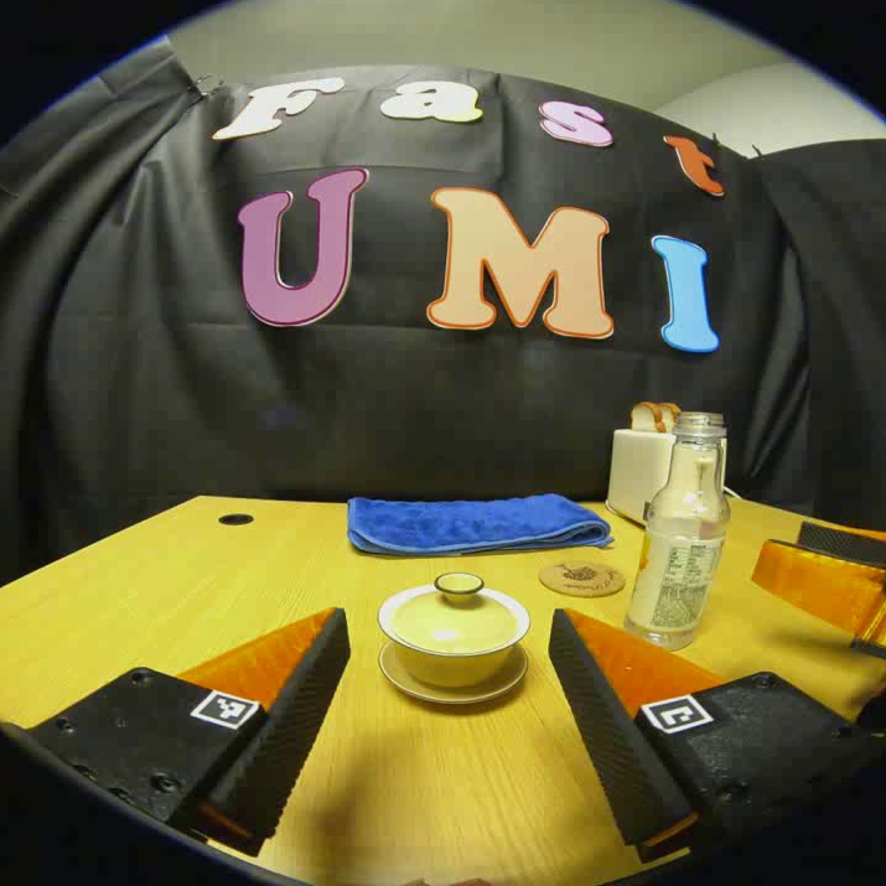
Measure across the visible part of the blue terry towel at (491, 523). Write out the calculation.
True size ≈ 31.4 cm
Opposite edges: (348, 527), (604, 521)
Size in pixels = √((604 − 348)² + (527 − 521)²) = 256 px
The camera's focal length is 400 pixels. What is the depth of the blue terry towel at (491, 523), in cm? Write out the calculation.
Distance = focal length × true size / size in pixels = 400 × 31.4 / 256 = 49.1 cm
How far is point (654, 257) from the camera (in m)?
0.644
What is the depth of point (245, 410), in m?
0.620
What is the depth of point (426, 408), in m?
0.647
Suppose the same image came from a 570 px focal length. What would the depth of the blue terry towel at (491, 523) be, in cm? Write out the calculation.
Distance = focal length × true size / size in pixels = 570 × 31.4 / 256 = 69.9 cm
